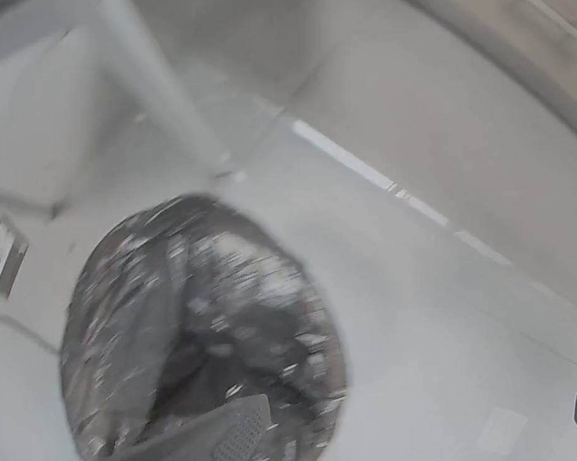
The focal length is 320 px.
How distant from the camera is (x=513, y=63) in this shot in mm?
499

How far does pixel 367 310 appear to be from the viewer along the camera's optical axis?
496 mm

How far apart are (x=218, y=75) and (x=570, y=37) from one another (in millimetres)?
576

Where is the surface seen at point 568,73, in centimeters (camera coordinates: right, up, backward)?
(43.2, 27.5, -36.5)

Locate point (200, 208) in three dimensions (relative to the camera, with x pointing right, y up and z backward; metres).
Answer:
(-0.073, 0.018, -0.278)

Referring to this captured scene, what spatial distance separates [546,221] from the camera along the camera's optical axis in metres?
0.482

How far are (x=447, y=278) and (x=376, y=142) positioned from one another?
26.1 centimetres

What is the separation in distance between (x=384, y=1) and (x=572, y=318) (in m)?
0.754

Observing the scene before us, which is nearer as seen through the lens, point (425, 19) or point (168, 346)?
point (168, 346)

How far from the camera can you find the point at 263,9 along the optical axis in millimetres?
569

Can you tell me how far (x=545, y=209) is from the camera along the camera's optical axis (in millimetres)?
484

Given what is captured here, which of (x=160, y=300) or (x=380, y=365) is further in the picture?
(x=380, y=365)

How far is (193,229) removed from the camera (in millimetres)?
266

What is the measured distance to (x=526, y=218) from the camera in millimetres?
486

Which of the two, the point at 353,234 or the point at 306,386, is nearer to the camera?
the point at 306,386

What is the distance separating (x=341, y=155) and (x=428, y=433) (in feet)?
1.638

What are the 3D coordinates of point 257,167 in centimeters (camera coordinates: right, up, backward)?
(-5.1, 9.8, -53.3)

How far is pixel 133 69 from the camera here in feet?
0.817

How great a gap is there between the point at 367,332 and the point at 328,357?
270mm

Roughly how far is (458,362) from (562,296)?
0.843ft

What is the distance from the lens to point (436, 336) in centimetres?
48.0
